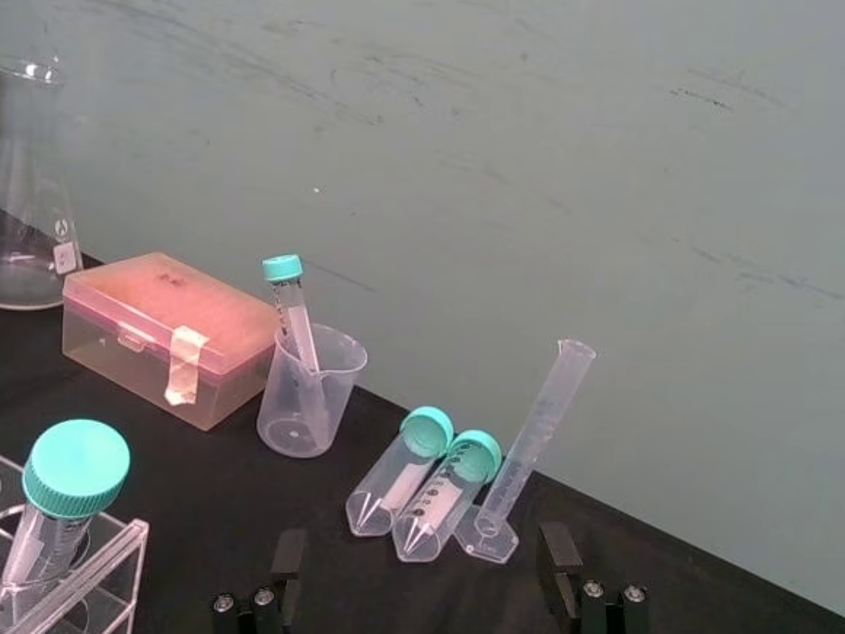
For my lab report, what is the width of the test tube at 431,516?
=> 2.8 centimeters
